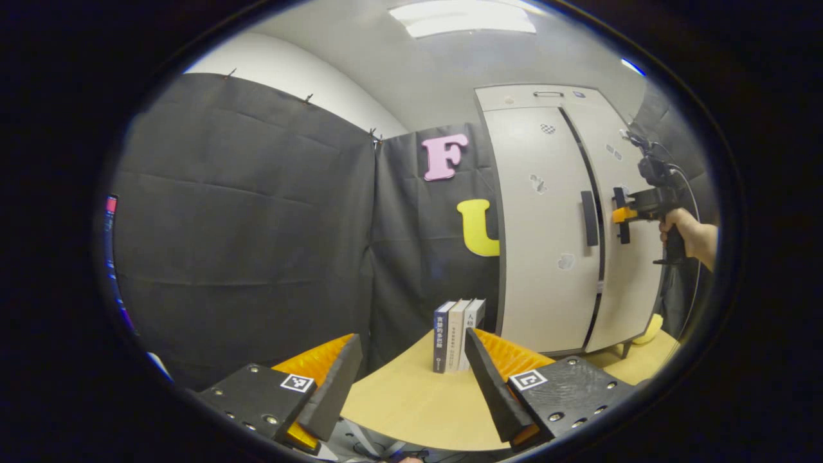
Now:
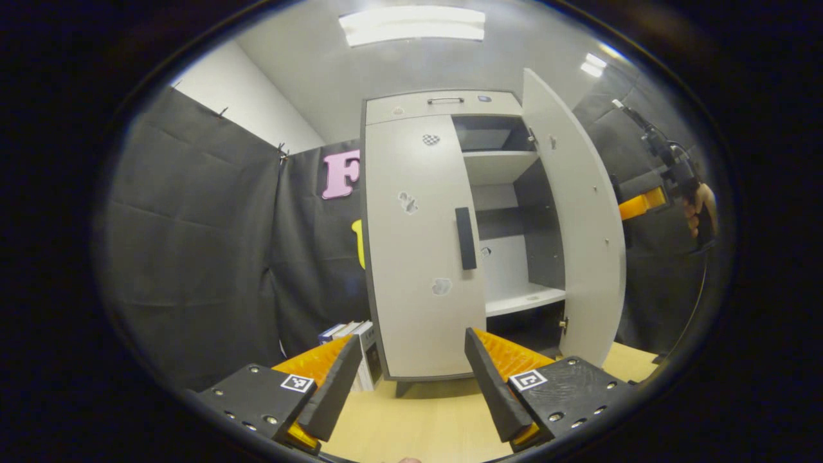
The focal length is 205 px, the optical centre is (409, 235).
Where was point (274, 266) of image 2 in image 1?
[375, 244]
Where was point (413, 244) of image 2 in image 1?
[544, 222]
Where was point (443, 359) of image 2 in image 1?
[559, 334]
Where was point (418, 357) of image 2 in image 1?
[531, 331]
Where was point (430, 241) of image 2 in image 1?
[558, 220]
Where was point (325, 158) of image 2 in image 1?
[423, 142]
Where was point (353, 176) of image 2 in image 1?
[455, 159]
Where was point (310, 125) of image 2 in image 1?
[391, 113]
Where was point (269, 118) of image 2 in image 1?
[350, 106]
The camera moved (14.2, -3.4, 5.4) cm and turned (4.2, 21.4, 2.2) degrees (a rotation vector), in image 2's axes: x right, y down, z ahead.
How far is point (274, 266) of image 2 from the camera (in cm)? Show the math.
Match in image 1: (375, 244)
Lens distortion: too large to triangulate
Depth ≈ 97.3 cm
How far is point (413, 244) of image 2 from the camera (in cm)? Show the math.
Match in image 1: (544, 222)
Lens distortion: too large to triangulate
Depth ≈ 46.4 cm
